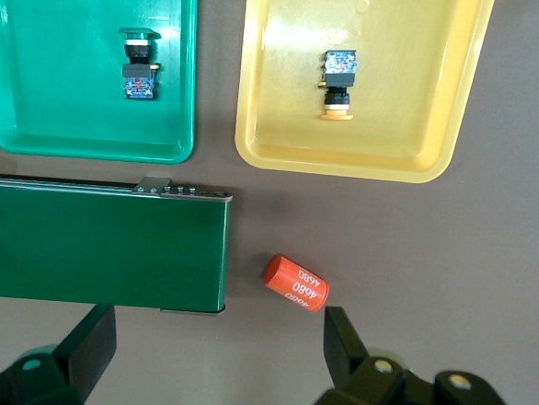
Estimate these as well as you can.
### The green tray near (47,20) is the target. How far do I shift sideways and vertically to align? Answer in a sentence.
0.223 metres left and 0.224 metres up should do it.

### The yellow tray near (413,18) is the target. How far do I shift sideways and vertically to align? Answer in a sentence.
0.206 metres right and 0.223 metres up should do it.

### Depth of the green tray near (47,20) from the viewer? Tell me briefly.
Looks like 0.418 metres.

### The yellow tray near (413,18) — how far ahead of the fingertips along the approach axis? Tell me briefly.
0.271 metres or so.

